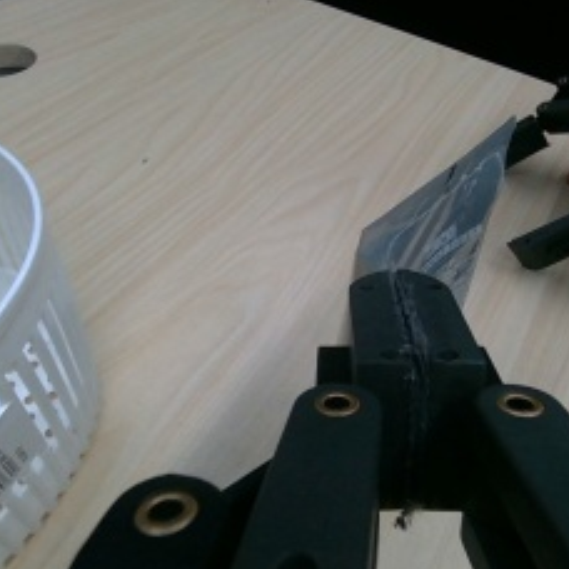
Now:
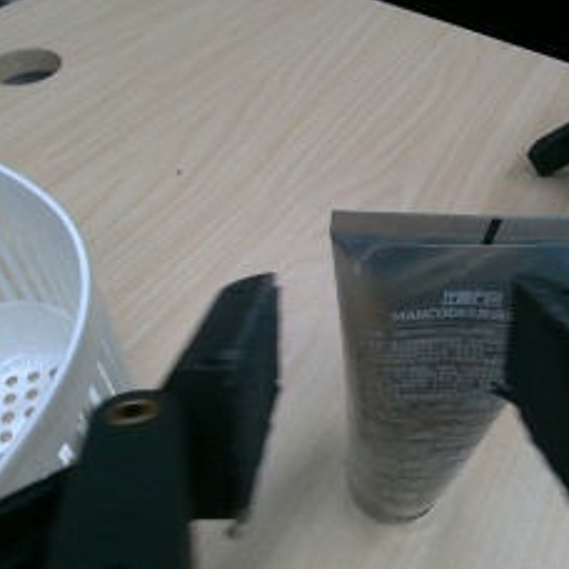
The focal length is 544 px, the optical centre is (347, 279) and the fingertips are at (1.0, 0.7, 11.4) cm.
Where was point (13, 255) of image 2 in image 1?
out of view
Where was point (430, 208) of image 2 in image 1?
[383, 199]
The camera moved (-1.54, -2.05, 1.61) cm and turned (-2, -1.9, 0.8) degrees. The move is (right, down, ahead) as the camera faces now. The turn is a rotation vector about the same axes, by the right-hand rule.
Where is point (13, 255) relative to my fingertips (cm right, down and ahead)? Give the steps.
In image 1: out of view, so can't triangulate
Depth ≈ 19.5 cm
Right of the camera = (x − centre x) × depth ÷ focal length = (13 − 347) × 19.5 ÷ 544 = -12.0 cm
Down from the camera = (y − centre y) × depth ÷ focal length = (255 − 279) × 19.5 ÷ 544 = -0.9 cm
Offset = (right, down, depth) − fingertips = (-12.0, -0.9, 19.5) − (1.0, 0.7, 11.4) = (-13.0, -1.6, 8.1) cm
Would the fingertips close on that exact spot? no
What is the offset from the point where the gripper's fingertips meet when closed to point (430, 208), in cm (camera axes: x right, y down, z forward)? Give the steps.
In image 1: (383, 199)
Lens distortion: small
Without the rotation = (383, 199) rotated by (2, 1.9, -0.8) degrees = (400, 179)
Parallax in x = 400 − 430 = -30 px
Pixels from centre = 400 − 347 = 53 px
Depth = (focal length × move right − pixels from centre × move ahead) ÷ parallax = (544 × (-1.54) − 53 × 1.61) ÷ (-30) = (-837.76 − 85.33) ÷ (-30) = -923.09 ÷ (-30) = 30.8 cm
Right of the camera = (x − centre x) × depth ÷ focal length = (430 − 347) × 30.8 ÷ 544 = 4.7 cm
Down from the camera = (y − centre y) × depth ÷ focal length = (208 − 279) × 30.8 ÷ 544 = -4.0 cm
Offset = (right, down, depth) − fingertips = (4.7, -4.0, 30.8) − (1.0, 0.7, 11.4) = (3.7, -4.7, 19.4) cm
Would the fingertips close on that exact spot? no
